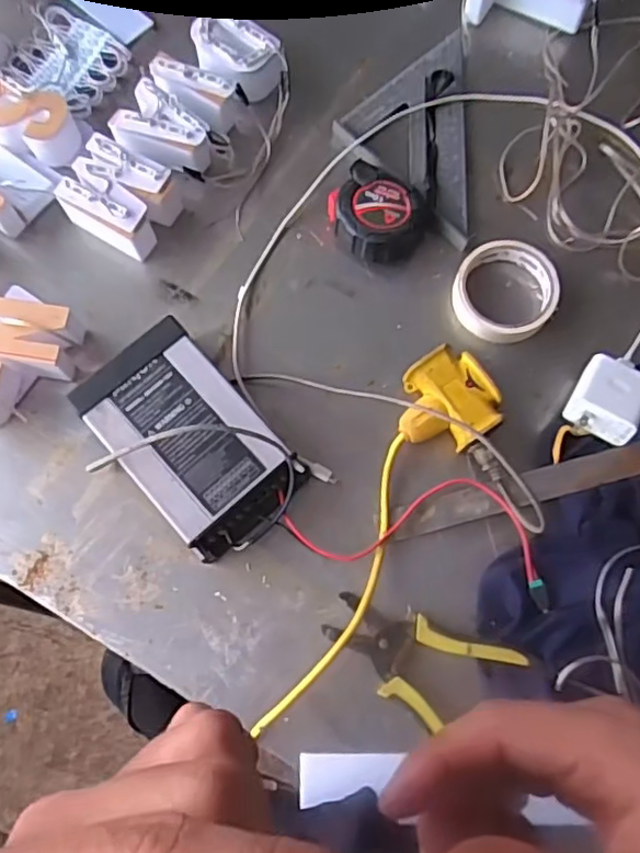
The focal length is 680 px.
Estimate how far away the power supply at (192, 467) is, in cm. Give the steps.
Edge pixels: (118, 353), (263, 525)
Real size ≈ 18.6 cm
Size in the image = √((263 − 118)² + (525 − 353)²) = 225 px
Distance = focal length × real size ÷ size in the image = 680 × 18.6 ÷ 225 = 56.2 cm
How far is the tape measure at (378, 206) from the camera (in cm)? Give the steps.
Edge pixels: (332, 190), (413, 251)
Real size ≈ 9.3 cm
Size in the image = √((413 − 332)² + (251 − 190)²) = 101 px
Distance = focal length × real size ÷ size in the image = 680 × 9.3 ÷ 101 = 62.6 cm
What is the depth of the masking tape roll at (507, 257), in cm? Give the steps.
Edge pixels: (450, 291), (560, 291)
Real size ≈ 10.0 cm
Size in the image = 560 − 450 = 110 px
Distance = focal length × real size ÷ size in the image = 680 × 10.0 ÷ 110 = 61.8 cm
